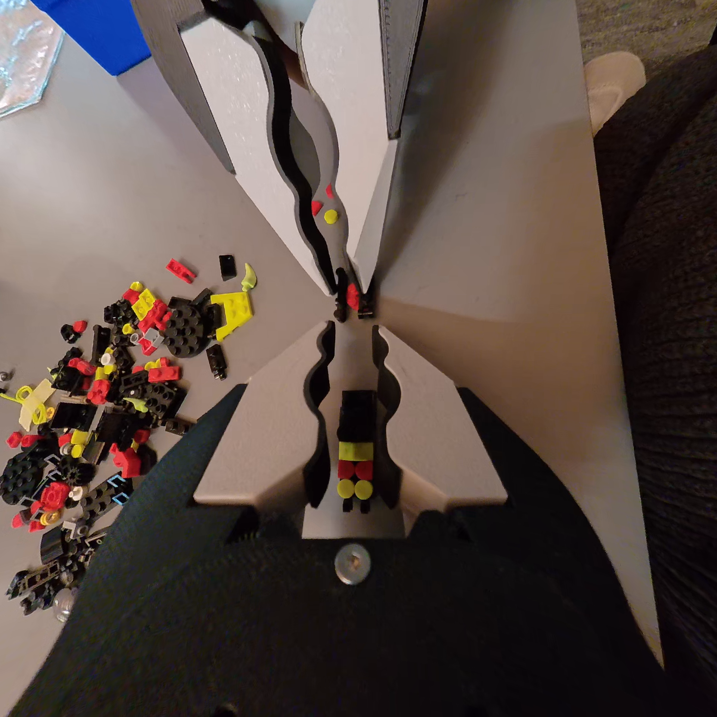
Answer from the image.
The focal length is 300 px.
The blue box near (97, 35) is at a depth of 25 cm.
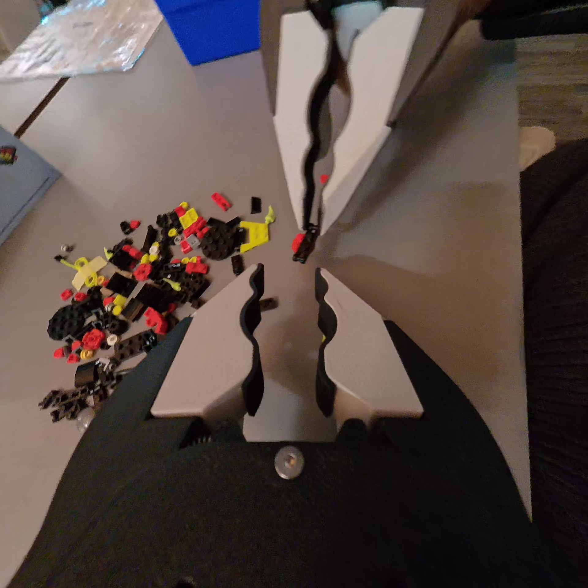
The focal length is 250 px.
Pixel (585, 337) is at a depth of 11 cm.
